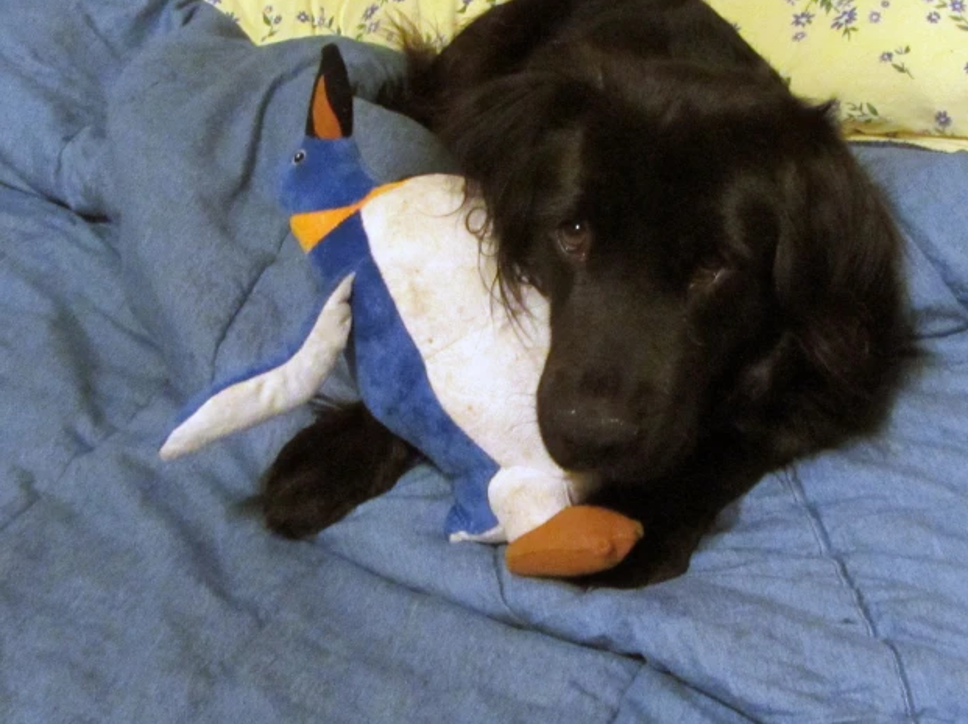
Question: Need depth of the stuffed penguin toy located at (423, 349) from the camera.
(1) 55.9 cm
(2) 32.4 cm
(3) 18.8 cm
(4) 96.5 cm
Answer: 4

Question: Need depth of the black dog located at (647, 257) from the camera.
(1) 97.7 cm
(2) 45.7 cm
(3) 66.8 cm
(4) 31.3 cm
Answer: 1

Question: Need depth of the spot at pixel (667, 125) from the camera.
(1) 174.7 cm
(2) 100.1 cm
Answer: 2

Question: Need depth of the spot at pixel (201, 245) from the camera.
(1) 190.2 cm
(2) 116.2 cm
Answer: 2

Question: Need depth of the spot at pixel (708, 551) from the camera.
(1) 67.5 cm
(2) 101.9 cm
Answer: 2

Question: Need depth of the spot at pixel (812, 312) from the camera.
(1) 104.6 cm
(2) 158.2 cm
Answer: 1

